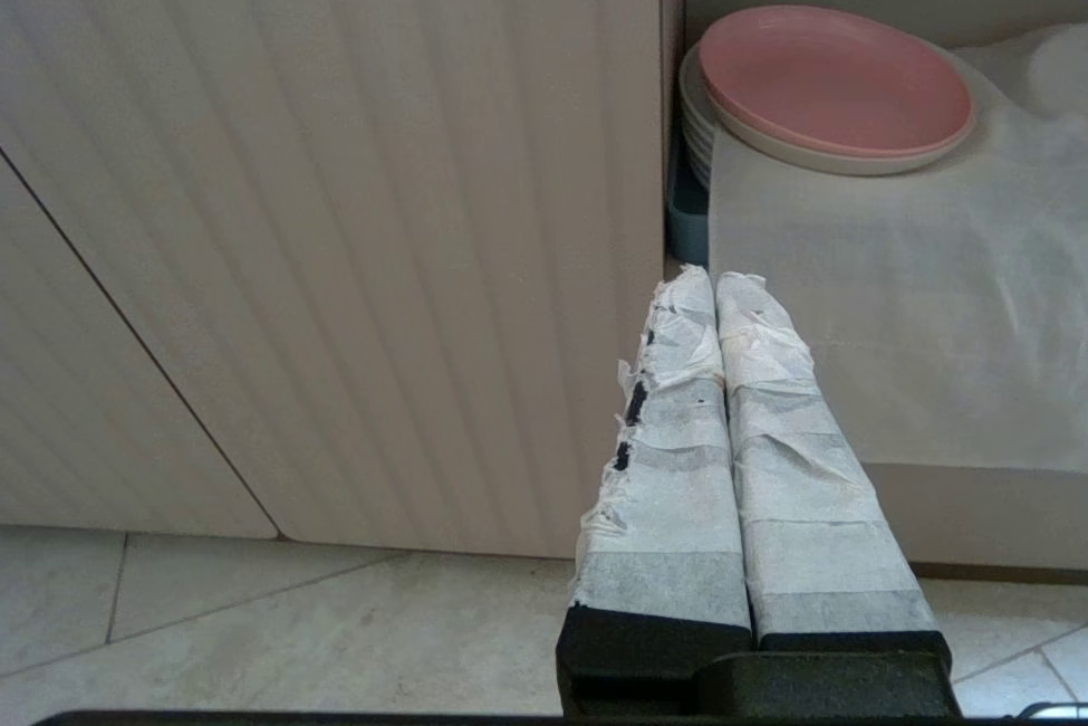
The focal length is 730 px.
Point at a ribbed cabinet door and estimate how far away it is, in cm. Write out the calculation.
Pixel: (305, 211)
Opposite edges: (73, 244), (661, 244)
Span in the image = 661 - 73 = 588 px
Real span ~ 37.8 cm
Distance = focal length * real span / span in the image = 730 * 37.8 / 588 = 46.9 cm
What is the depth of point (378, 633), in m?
0.705
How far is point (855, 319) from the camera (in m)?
0.493
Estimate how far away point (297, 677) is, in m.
0.675
